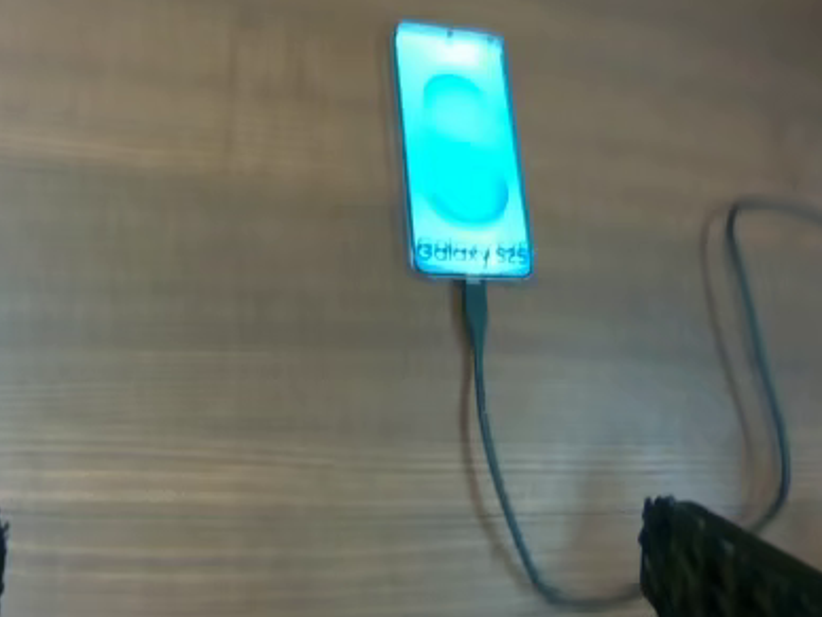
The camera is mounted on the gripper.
Would a 21 inches advance of the TCP along its approach vector fall short of the phone at <465, 168>? Answer yes or no.

No

In image terms, is the phone at <465, 168> left of the end effector? Answer yes or no.

No

